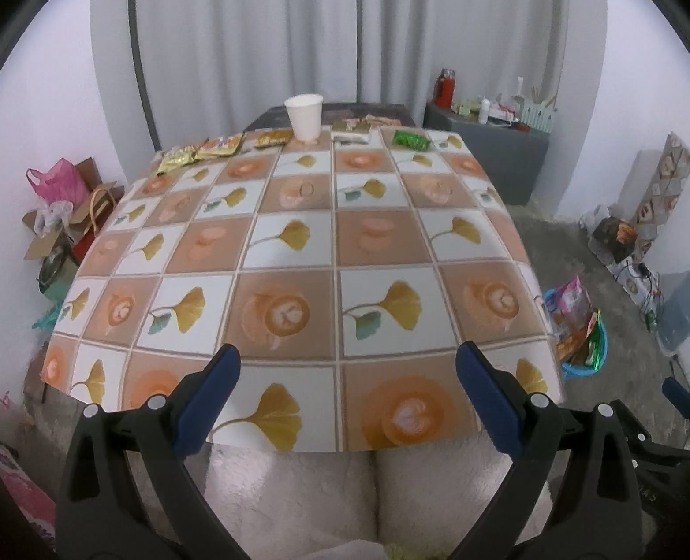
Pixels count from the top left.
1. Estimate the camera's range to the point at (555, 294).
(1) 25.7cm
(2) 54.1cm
(2)
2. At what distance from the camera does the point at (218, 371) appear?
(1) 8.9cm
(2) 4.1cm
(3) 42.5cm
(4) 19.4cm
(1)
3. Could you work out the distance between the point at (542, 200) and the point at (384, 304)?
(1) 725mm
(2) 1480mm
(2)
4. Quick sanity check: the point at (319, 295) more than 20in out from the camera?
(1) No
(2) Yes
(1)
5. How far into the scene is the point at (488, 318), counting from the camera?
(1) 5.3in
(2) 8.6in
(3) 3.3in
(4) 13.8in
(2)
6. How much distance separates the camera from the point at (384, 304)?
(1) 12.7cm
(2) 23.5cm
(2)
